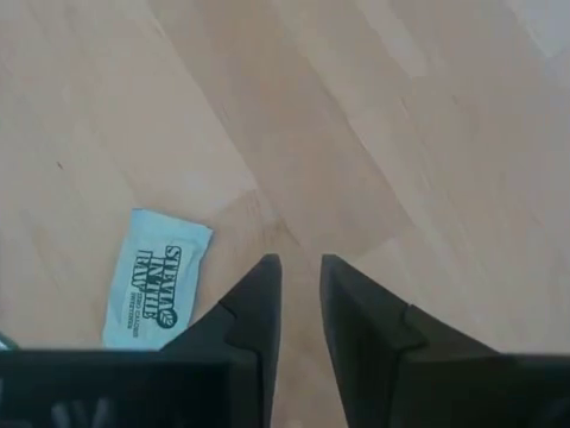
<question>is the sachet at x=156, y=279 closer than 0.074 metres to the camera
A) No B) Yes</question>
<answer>A</answer>
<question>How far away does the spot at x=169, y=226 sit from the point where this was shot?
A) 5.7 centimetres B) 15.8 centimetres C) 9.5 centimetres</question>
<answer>B</answer>
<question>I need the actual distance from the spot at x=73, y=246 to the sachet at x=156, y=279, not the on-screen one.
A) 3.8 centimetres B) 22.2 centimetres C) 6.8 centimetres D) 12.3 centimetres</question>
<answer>A</answer>
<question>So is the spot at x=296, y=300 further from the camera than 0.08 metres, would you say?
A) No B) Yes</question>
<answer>B</answer>
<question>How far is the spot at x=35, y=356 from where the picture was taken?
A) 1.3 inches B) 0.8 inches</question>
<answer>A</answer>
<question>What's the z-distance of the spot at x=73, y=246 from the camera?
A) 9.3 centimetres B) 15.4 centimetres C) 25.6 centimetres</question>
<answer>B</answer>
